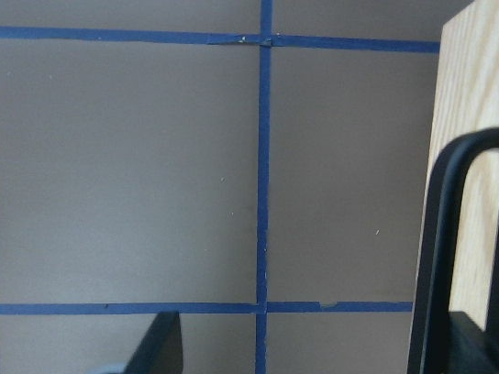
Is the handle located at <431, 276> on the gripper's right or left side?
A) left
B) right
B
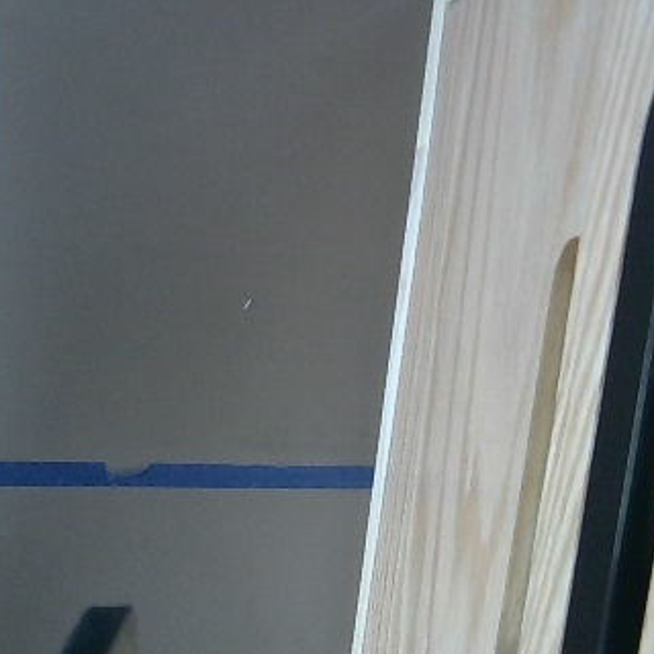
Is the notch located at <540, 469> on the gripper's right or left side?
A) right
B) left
A
